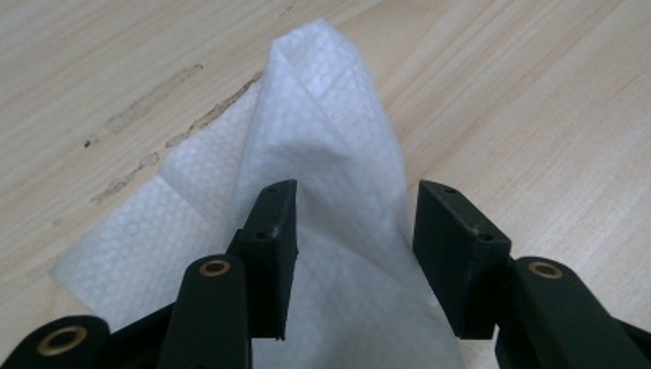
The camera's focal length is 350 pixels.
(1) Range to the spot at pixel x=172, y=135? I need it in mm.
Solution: 138 mm
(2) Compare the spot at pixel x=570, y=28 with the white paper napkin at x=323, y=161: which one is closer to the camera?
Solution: the white paper napkin at x=323, y=161
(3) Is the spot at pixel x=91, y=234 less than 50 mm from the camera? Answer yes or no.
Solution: no
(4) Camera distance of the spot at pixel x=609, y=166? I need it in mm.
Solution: 124 mm
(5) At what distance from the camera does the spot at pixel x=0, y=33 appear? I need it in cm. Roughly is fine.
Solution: 16 cm
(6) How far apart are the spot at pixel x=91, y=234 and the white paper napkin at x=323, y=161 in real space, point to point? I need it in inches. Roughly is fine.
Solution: 4 in
